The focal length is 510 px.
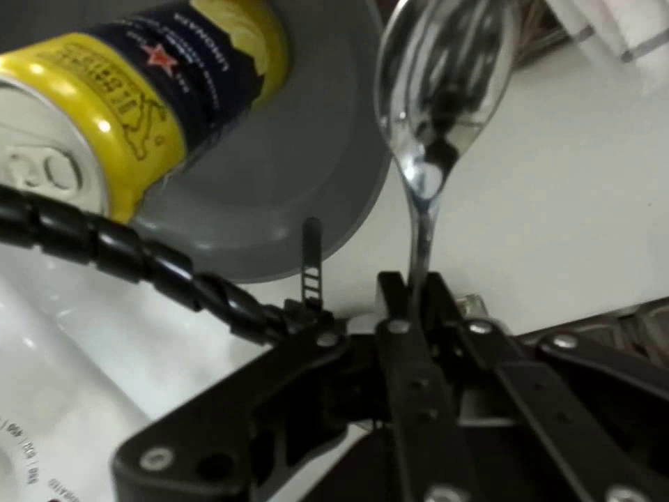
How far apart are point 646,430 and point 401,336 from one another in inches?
2.10

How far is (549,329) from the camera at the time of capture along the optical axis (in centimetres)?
35.1

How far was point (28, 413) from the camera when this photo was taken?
0.26m

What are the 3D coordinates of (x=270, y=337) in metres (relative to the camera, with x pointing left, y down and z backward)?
(0.020, 0.026, -0.153)

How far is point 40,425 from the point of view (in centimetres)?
26.5

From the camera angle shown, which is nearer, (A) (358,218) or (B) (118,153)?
(B) (118,153)

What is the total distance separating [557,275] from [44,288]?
1.158 feet

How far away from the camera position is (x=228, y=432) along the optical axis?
0.285 ft

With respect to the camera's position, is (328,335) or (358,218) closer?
(328,335)

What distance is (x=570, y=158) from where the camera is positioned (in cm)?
28.3

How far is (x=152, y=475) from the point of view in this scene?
7.6cm

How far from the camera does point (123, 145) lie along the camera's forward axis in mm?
141

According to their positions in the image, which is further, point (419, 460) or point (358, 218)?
point (358, 218)

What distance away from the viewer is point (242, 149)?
27.8cm

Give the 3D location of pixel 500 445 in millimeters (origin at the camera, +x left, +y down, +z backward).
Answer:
(-29, 34, -90)

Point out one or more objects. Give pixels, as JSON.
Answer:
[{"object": "spoon", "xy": [448, 70]}]

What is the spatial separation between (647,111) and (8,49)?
31.7 cm

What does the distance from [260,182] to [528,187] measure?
0.15 metres
